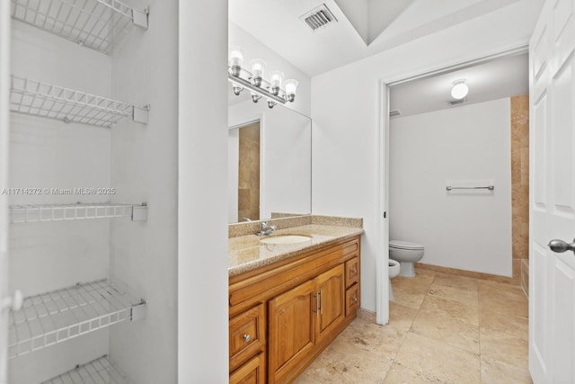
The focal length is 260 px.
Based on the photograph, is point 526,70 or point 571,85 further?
point 526,70

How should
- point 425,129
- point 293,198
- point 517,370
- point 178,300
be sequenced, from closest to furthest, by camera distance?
point 178,300, point 517,370, point 293,198, point 425,129

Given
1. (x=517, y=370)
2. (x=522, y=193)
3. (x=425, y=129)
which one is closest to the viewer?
(x=517, y=370)

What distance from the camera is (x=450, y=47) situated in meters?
1.84

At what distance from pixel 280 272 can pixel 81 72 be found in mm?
1188

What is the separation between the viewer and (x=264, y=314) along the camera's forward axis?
1.26 metres

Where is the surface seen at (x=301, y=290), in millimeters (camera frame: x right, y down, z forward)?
(80, 567, 1486)

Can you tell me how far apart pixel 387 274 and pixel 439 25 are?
75.0 inches

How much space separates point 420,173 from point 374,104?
1.94 m

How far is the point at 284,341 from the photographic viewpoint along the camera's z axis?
1365 mm

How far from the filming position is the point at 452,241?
340 centimetres

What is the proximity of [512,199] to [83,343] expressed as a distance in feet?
13.2

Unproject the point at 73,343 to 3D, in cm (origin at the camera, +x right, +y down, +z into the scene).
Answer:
(-78, 55, 94)

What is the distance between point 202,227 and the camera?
81 cm

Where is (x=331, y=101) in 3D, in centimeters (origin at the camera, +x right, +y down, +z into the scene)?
(41, -85, 244)

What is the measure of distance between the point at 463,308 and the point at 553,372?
141 cm

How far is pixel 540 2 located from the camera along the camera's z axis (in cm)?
152

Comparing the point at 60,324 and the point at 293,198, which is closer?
the point at 60,324

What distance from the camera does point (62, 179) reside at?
902 millimetres

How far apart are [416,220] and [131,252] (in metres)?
3.65

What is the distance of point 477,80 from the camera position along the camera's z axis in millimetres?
2689

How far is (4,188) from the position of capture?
0.42 metres
